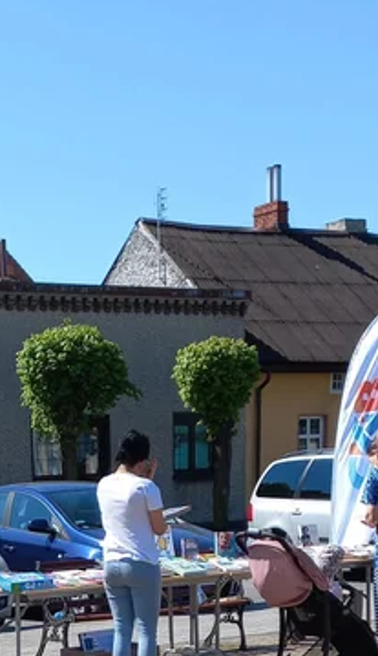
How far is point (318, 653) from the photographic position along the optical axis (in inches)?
370

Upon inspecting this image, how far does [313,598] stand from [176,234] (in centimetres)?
2647

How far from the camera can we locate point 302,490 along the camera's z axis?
1814 cm

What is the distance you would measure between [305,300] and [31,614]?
20398 millimetres

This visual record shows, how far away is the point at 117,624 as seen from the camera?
849 cm

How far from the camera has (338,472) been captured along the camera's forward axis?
36.3ft

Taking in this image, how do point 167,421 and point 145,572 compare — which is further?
point 167,421

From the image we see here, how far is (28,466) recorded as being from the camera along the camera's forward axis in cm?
2701

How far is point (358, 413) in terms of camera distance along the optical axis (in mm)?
10923

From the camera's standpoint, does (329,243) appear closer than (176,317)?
No

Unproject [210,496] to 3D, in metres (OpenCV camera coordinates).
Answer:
(0.50, 3.83, 29.54)

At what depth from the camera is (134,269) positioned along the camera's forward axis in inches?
1391

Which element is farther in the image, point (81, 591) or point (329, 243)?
point (329, 243)

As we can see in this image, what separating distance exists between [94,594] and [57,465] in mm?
18183

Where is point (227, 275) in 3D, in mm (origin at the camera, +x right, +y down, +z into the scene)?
(971, -1341, 33374)

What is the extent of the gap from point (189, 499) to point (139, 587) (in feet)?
68.6

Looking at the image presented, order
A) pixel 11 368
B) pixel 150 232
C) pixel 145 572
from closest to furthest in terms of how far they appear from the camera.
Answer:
1. pixel 145 572
2. pixel 11 368
3. pixel 150 232

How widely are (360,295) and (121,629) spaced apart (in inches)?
1057

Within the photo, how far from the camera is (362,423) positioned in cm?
1084

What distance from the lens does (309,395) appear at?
3098 cm

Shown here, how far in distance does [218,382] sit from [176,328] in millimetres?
2918

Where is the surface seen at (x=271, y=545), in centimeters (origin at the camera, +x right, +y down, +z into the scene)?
(54, 141, 843)

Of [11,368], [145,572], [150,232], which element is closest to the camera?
[145,572]
